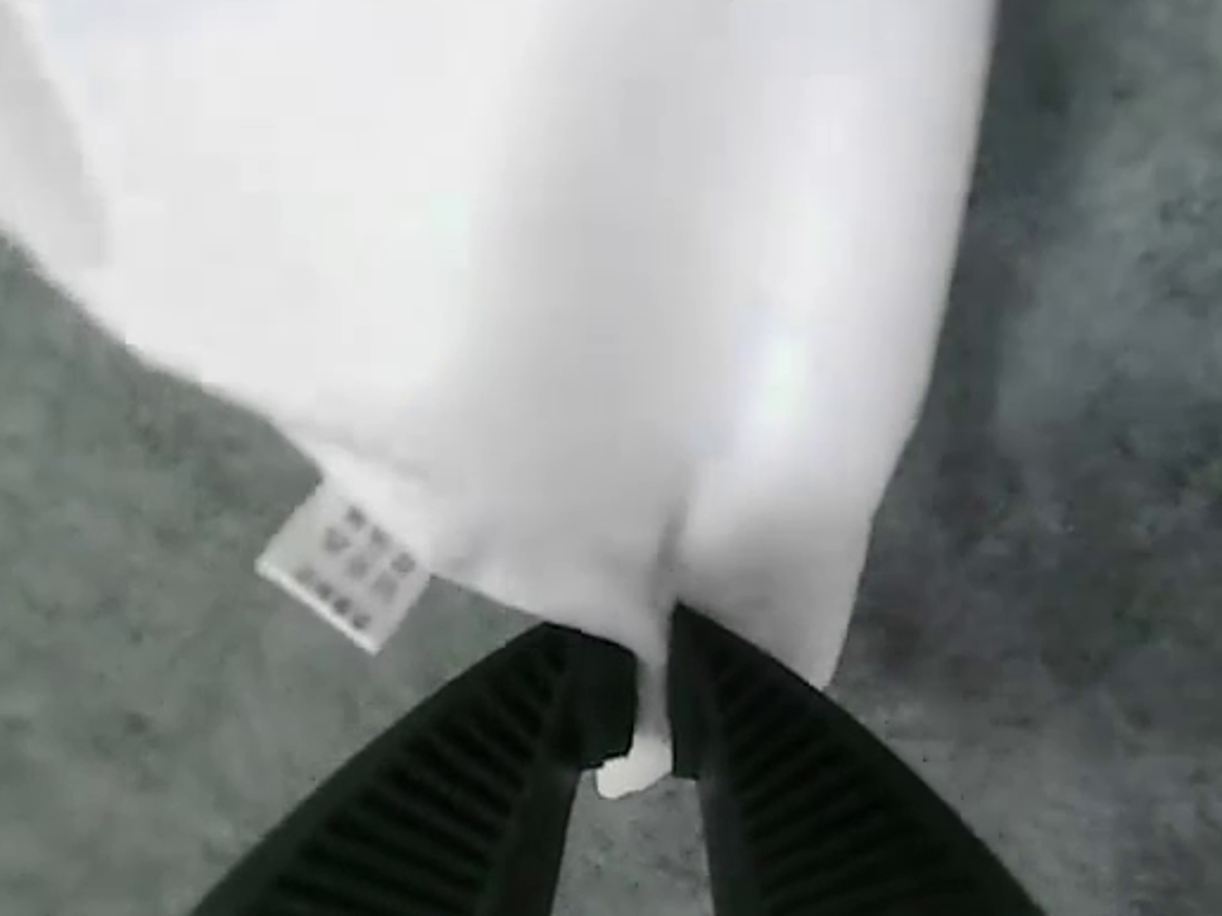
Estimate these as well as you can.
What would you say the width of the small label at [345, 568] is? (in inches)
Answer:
0.7 in wide.
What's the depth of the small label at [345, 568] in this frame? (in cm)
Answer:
It's 13.0 cm away.
